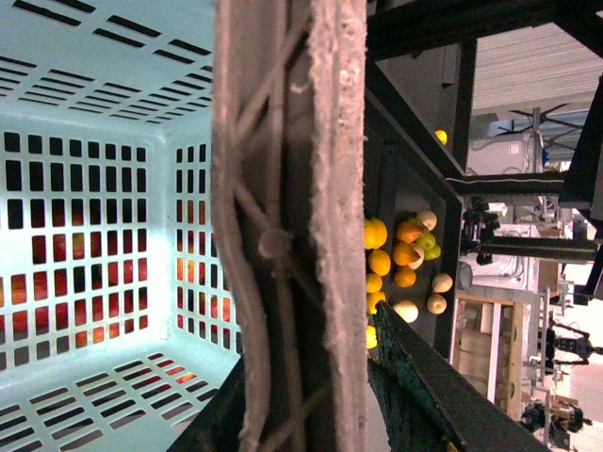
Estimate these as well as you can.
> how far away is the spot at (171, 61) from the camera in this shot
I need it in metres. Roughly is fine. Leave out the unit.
0.20
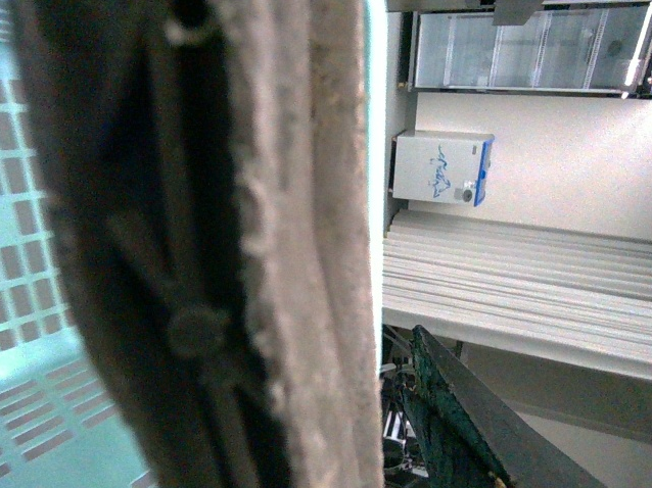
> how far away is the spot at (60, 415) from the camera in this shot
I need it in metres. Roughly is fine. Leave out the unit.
0.27
